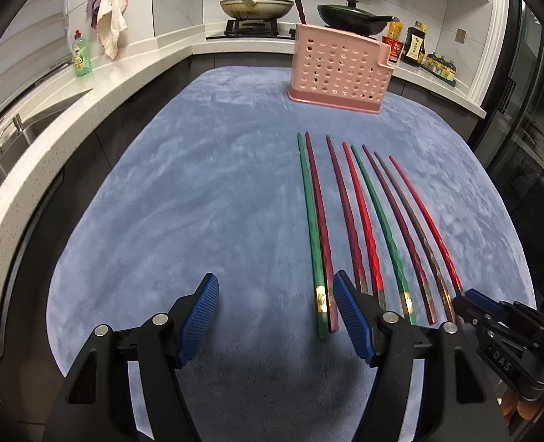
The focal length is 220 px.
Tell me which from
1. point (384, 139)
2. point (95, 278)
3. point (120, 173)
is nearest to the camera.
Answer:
point (95, 278)

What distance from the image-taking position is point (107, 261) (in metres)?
0.153

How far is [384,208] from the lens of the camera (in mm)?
213

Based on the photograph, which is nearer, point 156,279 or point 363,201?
point 156,279

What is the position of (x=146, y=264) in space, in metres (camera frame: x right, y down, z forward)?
(-0.104, 0.036, 0.158)

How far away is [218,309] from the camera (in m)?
0.145

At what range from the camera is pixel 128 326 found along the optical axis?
12.6 centimetres

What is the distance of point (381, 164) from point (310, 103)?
177 millimetres

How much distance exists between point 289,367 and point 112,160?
451mm

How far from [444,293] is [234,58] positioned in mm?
815

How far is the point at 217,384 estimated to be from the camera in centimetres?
11.3

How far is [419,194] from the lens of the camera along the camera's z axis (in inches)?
9.20

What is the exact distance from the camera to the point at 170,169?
0.726 feet

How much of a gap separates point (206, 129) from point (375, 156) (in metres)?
0.235

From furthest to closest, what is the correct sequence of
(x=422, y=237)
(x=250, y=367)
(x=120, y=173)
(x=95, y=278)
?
(x=120, y=173), (x=422, y=237), (x=95, y=278), (x=250, y=367)

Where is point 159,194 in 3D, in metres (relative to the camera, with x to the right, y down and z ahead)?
(-0.114, -0.026, 0.200)

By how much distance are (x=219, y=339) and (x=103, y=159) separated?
38.8 cm

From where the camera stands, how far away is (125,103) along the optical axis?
330 mm

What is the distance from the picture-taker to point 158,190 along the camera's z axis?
203 millimetres

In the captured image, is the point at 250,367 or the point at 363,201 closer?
the point at 250,367

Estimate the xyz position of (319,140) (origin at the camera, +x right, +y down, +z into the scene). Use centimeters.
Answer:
(6.3, -10.8, 27.4)

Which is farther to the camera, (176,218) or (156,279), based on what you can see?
(176,218)

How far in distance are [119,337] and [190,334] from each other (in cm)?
3.3
